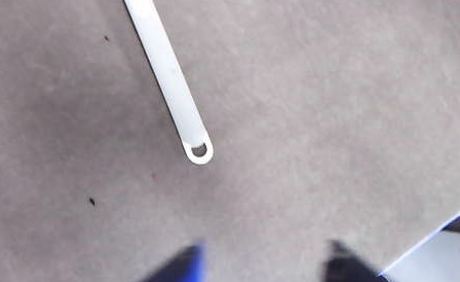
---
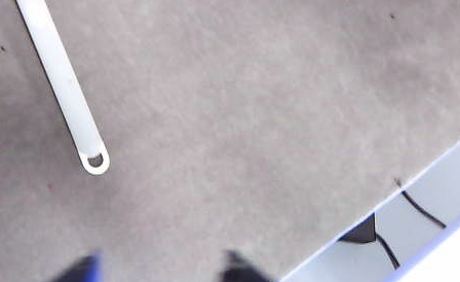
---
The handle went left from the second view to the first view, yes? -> no
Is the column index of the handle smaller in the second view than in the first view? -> yes
